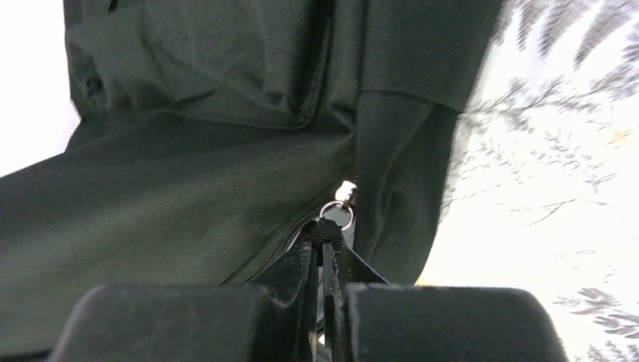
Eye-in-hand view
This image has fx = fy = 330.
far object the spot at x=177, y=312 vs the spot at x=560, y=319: the spot at x=560, y=319
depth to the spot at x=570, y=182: 0.192 meters
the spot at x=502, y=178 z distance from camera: 0.211 meters
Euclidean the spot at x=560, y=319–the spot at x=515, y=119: 0.132 meters
